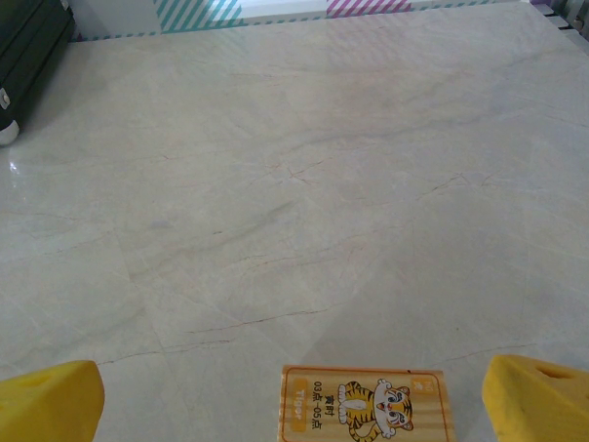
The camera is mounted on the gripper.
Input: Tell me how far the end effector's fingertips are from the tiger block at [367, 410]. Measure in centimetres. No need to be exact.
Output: 6 centimetres
